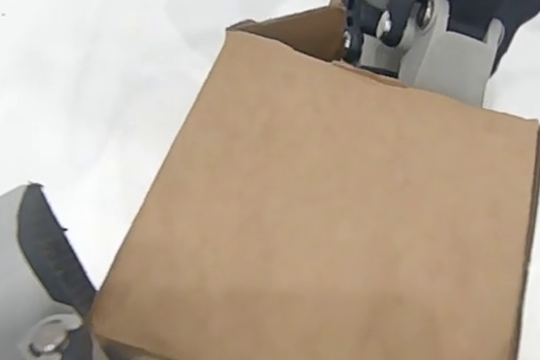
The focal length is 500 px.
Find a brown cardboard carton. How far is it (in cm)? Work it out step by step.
Position in the image: (322, 257)
Opposite edges: (164, 162), (524, 284)
Size in the image = √((524 - 164)² + (284 - 162)²) = 380 px
Actual size ≈ 8.4 cm
Distance from the camera = focal length · actual size / size in the image = 500 · 8.4 / 380 = 11.1 cm
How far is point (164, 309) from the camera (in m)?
0.093
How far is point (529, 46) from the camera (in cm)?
24.0
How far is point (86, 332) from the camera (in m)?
0.081
